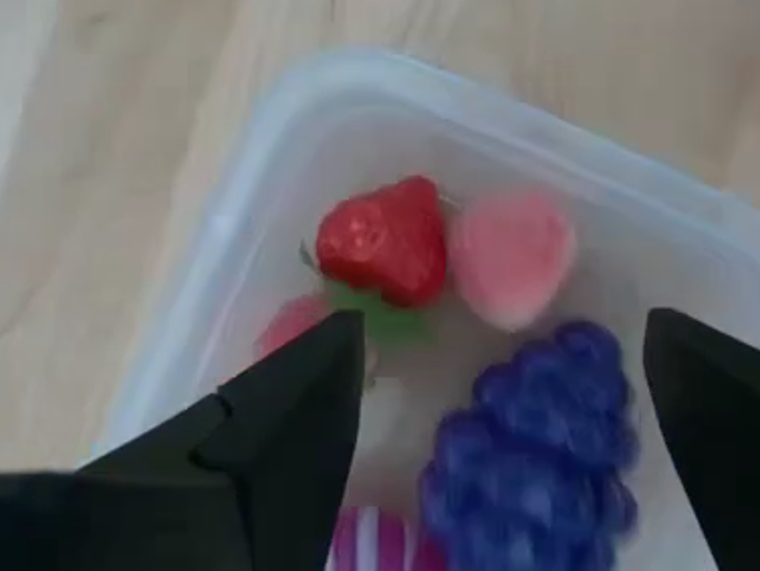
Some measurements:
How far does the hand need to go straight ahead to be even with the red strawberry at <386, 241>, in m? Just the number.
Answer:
0.043
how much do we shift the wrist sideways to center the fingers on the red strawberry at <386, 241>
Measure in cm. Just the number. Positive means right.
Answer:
-2.5
